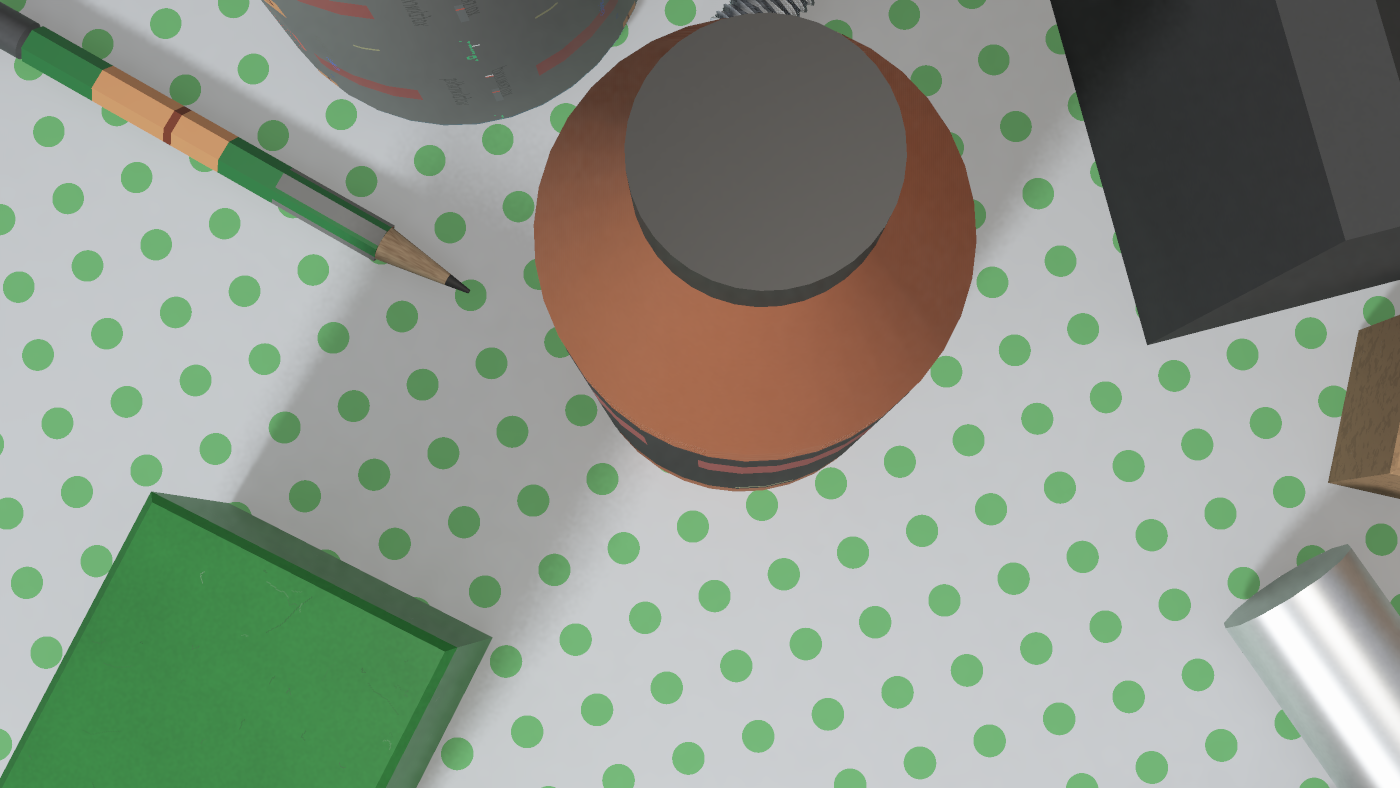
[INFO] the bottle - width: 0.057 metres.
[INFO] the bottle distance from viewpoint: 0.213 metres.
